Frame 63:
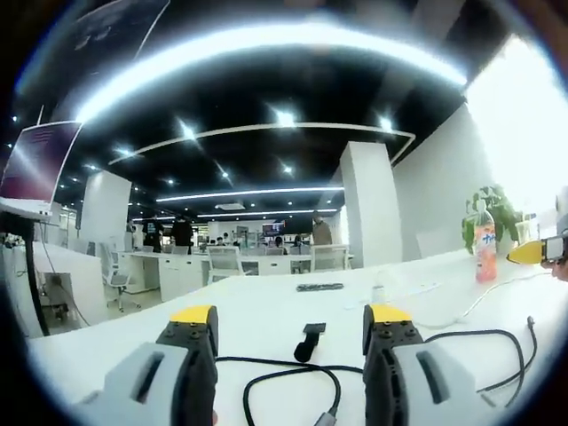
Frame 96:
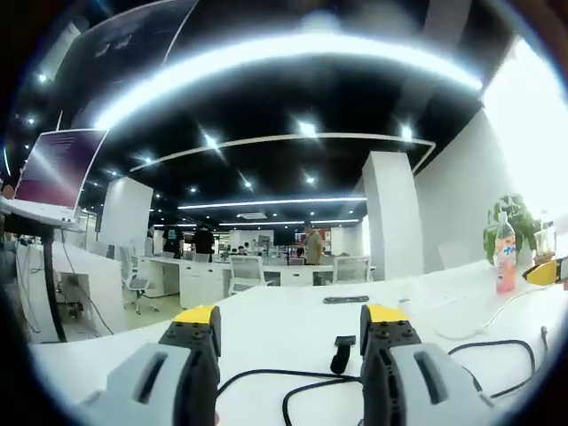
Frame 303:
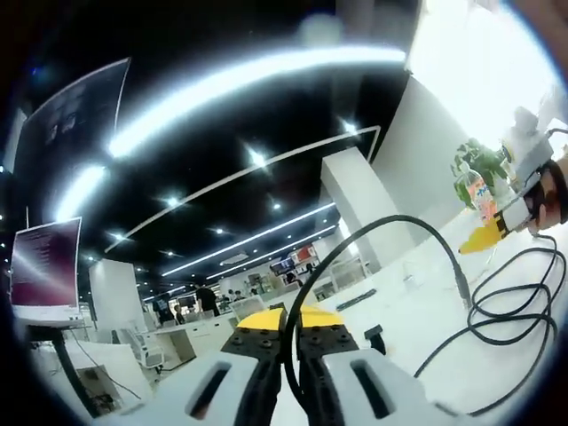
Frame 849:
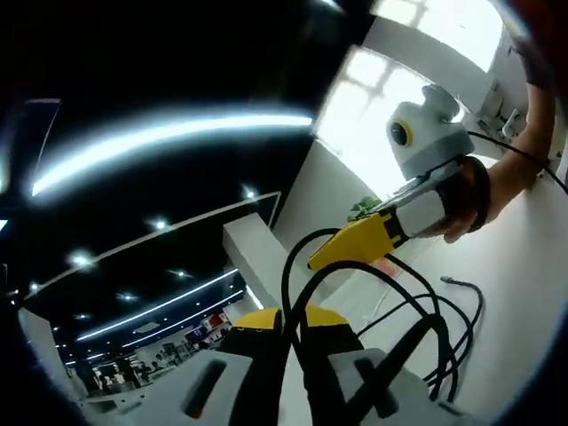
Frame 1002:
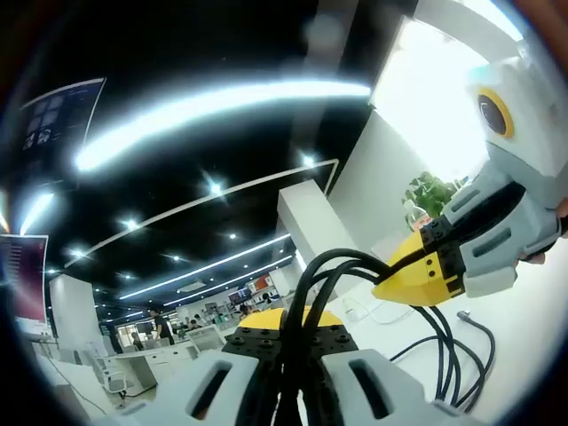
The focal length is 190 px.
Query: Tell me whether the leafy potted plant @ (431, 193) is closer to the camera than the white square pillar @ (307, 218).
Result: yes
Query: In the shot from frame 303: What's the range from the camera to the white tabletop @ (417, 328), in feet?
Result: 0.6 feet
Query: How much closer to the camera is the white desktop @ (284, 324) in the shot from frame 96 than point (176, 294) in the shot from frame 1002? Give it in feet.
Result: 14.0 feet
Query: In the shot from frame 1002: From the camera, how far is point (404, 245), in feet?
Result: 0.4 feet
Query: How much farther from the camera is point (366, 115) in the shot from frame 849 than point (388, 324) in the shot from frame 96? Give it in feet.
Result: 6.7 feet
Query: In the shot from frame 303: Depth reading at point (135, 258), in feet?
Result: 11.3 feet
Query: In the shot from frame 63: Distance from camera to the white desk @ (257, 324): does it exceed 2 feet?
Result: no
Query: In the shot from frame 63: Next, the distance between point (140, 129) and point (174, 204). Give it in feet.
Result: 9.5 feet
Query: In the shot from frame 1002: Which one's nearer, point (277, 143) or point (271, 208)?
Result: point (277, 143)
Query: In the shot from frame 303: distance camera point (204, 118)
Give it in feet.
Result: 6.2 feet
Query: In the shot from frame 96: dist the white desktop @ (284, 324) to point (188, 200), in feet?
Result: 17.9 feet
